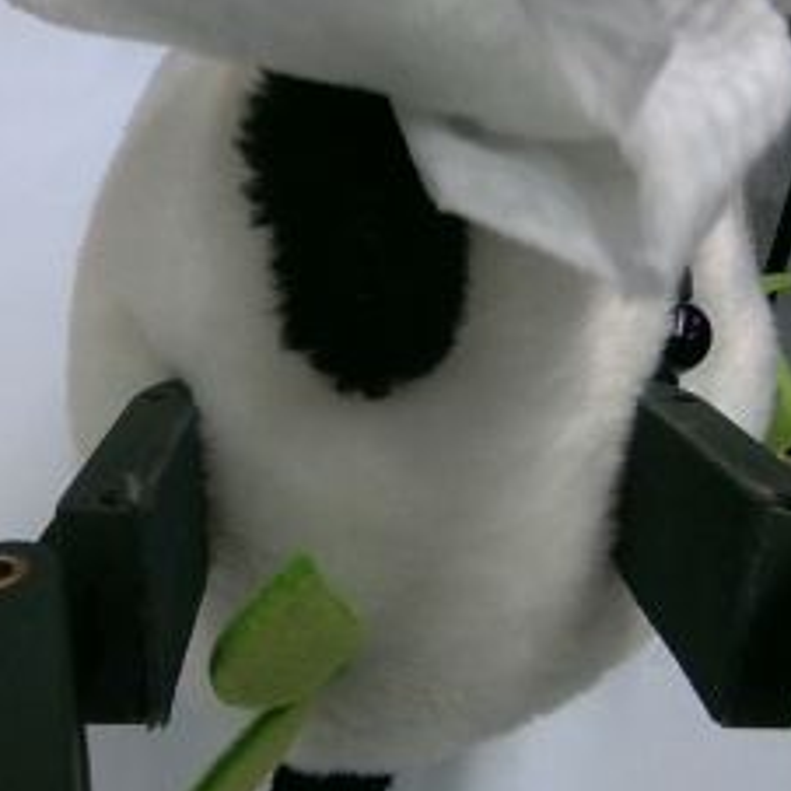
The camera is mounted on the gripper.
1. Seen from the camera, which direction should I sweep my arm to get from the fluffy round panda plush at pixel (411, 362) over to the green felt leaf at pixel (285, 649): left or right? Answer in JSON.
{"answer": "left"}
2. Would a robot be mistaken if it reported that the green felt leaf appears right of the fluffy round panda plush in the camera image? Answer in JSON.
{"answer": "yes"}
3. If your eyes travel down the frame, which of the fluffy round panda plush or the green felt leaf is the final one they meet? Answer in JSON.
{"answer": "the green felt leaf"}
